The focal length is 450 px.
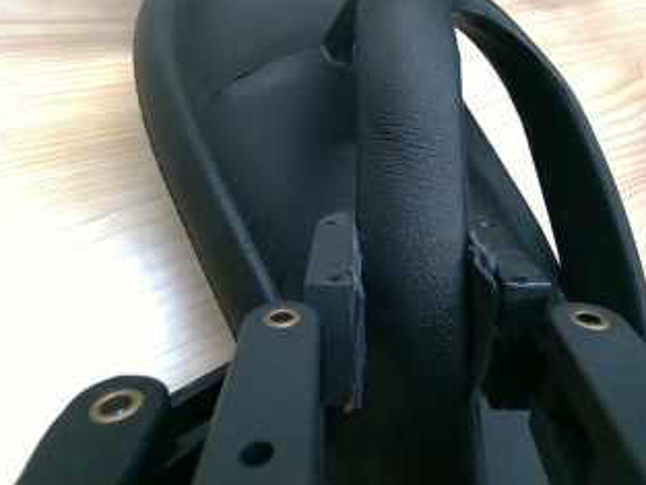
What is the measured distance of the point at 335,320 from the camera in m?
0.07

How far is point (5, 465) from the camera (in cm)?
13.0

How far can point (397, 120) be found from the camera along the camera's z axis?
0.269ft

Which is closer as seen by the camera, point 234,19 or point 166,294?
point 234,19

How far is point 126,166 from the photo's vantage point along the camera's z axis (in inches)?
6.82

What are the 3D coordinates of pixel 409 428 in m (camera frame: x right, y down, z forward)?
(0.015, 0.033, 0.078)

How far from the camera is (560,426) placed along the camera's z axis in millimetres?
65

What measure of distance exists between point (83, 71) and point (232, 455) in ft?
0.60

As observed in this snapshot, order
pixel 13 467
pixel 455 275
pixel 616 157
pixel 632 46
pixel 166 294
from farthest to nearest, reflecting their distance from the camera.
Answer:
pixel 632 46 > pixel 616 157 > pixel 166 294 > pixel 13 467 > pixel 455 275

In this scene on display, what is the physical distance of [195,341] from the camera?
155 mm

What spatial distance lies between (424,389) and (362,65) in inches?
2.47

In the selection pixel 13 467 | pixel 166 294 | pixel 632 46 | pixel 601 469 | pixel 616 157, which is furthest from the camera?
pixel 632 46

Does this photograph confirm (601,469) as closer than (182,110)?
Yes

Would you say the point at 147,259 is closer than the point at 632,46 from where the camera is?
Yes

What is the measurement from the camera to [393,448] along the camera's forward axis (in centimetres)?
7.8

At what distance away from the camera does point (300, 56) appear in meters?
0.14

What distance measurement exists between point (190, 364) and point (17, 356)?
4.9cm

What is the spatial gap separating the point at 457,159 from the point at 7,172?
154mm

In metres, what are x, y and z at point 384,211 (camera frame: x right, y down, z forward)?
(0.011, -0.006, 0.080)

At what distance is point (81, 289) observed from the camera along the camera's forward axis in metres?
0.15

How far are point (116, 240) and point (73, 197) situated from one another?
0.071 feet

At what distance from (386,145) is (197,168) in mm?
40

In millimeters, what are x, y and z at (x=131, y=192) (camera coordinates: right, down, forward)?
(-70, -18, 170)
